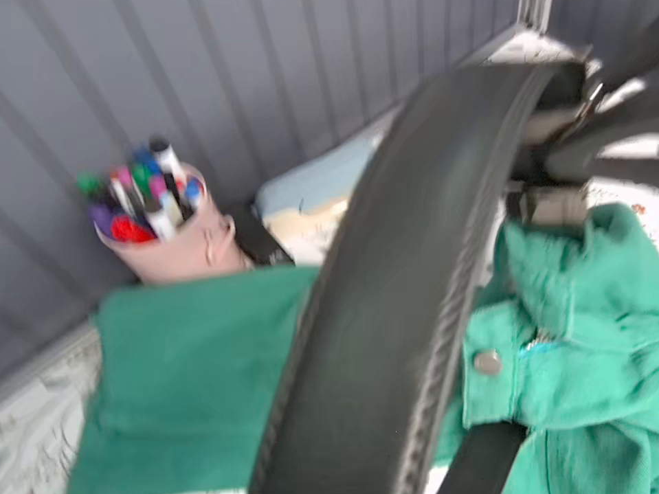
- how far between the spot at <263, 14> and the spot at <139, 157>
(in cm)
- 18.5 centimetres
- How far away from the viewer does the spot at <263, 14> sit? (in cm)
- 50.2 centimetres
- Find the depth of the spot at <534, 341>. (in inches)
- 9.8 inches
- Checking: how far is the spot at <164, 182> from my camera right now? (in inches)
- 16.9 inches
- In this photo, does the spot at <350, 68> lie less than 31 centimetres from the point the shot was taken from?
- no
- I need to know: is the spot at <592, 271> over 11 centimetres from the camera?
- yes
